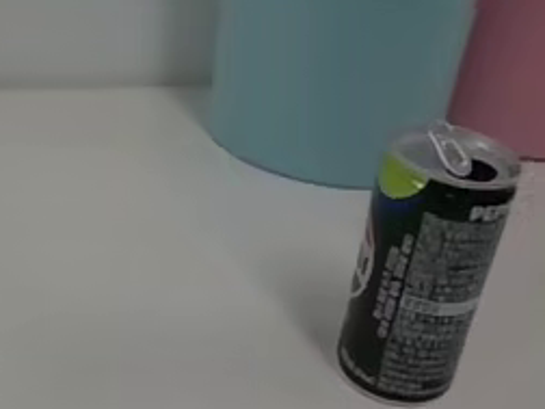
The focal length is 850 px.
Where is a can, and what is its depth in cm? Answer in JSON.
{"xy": [427, 265], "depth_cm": 31.4}
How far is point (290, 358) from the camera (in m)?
0.362
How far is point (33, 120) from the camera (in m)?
0.510
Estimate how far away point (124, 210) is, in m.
0.443
